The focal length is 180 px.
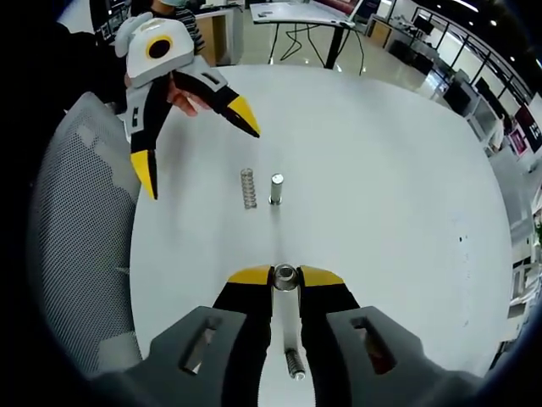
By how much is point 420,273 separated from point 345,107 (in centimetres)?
35.2

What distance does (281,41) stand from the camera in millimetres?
1733

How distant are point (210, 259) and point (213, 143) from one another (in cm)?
17.6

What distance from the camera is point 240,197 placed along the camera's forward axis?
0.751ft

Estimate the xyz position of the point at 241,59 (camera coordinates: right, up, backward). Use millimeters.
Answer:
(-437, 1613, -1657)

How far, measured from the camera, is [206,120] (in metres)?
0.29

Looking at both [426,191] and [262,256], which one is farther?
[426,191]

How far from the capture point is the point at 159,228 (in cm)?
19.8

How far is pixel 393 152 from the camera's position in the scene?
0.30 meters

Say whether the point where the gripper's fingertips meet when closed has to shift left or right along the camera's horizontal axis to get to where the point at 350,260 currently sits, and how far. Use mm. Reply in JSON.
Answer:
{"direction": "right", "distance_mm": 85}

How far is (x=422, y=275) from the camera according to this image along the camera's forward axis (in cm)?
19.2

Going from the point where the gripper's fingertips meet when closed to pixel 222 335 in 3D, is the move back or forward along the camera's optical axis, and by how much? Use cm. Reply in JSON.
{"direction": "back", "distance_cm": 8.0}

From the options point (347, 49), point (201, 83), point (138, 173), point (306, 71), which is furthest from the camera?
point (347, 49)

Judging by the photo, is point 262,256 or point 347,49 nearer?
point 262,256

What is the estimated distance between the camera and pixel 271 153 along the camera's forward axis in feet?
0.87

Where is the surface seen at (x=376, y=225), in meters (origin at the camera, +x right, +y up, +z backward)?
(0.139, -0.043, -0.226)

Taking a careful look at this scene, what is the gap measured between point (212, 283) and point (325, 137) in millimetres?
278

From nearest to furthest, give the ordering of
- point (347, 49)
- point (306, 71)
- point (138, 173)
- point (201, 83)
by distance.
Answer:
point (138, 173)
point (201, 83)
point (306, 71)
point (347, 49)

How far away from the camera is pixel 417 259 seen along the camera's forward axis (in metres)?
0.20

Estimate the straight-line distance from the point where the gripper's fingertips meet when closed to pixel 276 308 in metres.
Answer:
0.08

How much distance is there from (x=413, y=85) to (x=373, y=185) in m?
3.28

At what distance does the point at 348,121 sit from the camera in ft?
1.04

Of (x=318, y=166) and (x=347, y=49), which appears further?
(x=347, y=49)

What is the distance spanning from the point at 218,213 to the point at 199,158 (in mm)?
98

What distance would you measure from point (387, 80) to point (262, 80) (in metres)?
2.37

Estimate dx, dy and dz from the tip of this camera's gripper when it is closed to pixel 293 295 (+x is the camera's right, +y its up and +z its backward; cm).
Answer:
(1.3, -5.0, -5.3)

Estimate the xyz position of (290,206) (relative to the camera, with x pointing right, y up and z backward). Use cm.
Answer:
(1.6, -1.4, -22.9)
